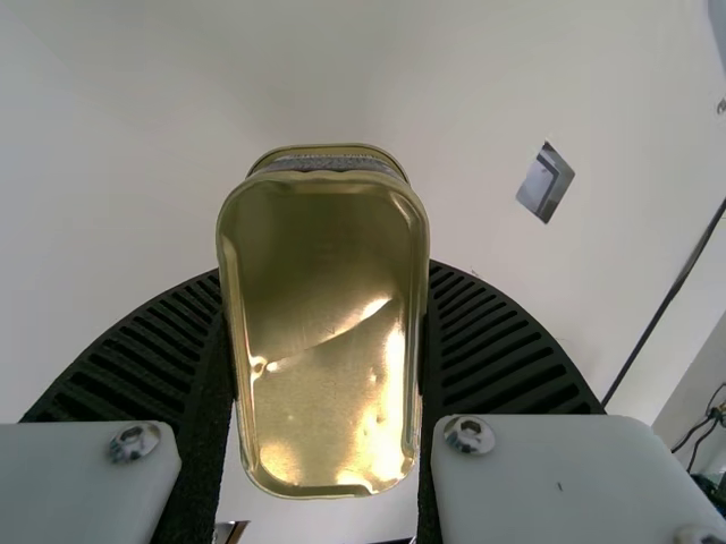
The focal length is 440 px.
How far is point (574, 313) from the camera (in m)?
0.48
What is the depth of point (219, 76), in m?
0.20
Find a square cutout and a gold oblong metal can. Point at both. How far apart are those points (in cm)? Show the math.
Square cutout: at (548, 180), depth ≈ 37.0 cm
Gold oblong metal can: at (323, 227), depth ≈ 9.9 cm
Offset across the image ≈ 17.6 cm
Depth offset = 37.0 − 9.9 = 27.1 cm
Distance = √(offset across the image² + depth offset²) = √(17.6² + 27.1²) = 32.3 cm
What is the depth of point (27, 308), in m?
0.20
